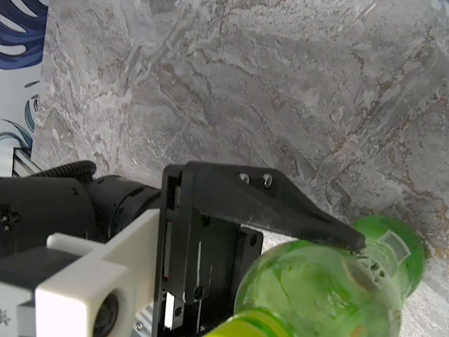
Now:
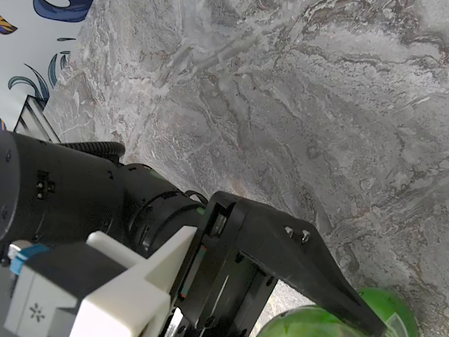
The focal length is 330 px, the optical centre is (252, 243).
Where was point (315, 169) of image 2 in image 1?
[284, 119]
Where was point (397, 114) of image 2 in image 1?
[349, 33]
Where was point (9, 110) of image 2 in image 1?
[1, 167]
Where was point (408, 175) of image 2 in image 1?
[375, 90]
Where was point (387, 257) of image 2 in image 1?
[376, 180]
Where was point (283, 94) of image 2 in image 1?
[235, 57]
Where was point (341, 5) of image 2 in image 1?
out of view
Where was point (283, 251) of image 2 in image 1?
[238, 196]
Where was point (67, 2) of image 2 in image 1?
[23, 48]
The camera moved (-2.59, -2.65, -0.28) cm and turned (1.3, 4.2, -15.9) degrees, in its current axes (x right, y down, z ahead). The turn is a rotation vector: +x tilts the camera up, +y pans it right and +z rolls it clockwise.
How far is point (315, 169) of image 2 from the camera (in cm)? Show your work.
Same point in image 1: (284, 119)
Lens distortion: small, but non-square pixels can throw off triangulation
Depth ≈ 32.7 cm
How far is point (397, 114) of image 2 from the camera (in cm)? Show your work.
Same point in image 1: (349, 33)
Lens distortion: small, but non-square pixels can throw off triangulation
Depth ≈ 29.1 cm
